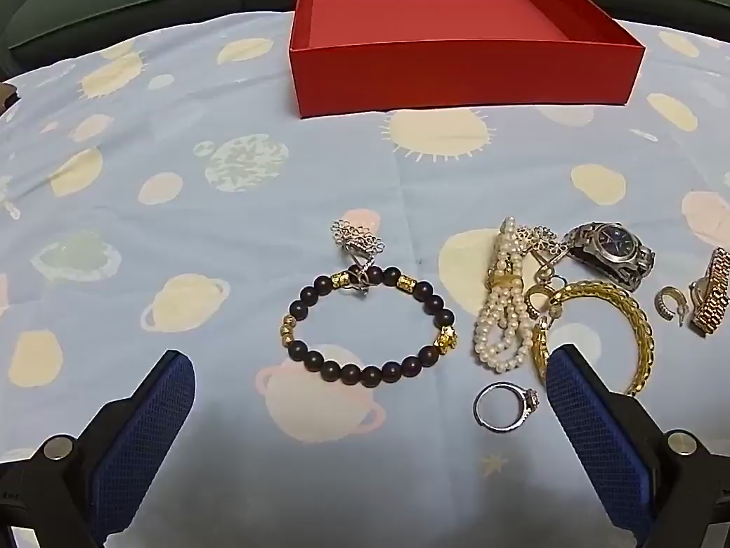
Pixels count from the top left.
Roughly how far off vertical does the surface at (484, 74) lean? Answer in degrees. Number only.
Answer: 1
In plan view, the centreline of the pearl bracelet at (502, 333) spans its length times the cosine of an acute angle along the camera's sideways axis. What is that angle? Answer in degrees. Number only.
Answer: 80
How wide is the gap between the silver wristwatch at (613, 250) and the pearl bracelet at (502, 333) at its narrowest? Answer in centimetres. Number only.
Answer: 2.0
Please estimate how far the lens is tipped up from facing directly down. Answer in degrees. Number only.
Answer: 34
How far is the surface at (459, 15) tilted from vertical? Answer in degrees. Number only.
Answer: 89
